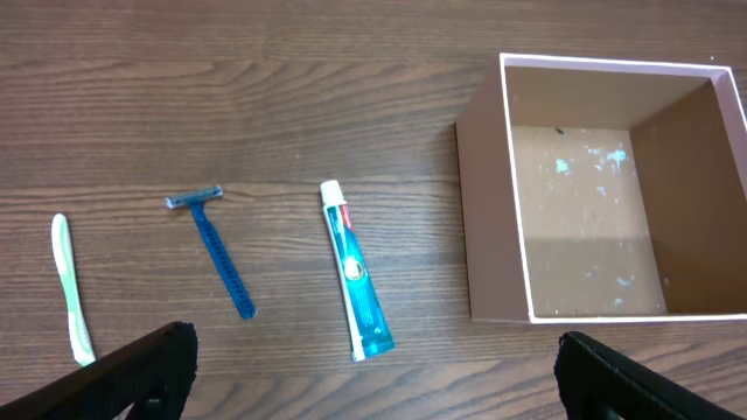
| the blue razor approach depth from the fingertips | 20.5 cm |
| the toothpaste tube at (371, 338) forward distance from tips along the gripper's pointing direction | 15.1 cm |
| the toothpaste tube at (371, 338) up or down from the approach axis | down |
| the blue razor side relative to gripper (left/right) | left |
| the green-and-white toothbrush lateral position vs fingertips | 24.7 cm left |
